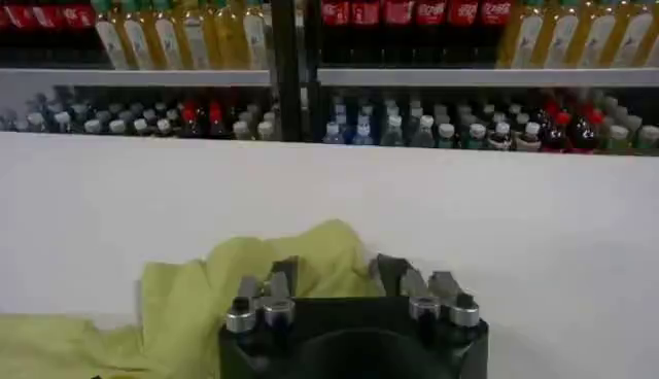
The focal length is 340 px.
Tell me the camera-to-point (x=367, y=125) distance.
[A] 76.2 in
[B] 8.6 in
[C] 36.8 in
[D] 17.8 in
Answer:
C
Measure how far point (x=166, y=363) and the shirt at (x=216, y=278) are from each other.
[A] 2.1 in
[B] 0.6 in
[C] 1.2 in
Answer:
A
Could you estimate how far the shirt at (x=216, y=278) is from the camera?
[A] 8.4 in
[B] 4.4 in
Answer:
A
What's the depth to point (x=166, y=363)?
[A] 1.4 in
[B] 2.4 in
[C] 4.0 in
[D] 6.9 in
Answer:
D
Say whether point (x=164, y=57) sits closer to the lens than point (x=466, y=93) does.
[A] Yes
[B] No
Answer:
A
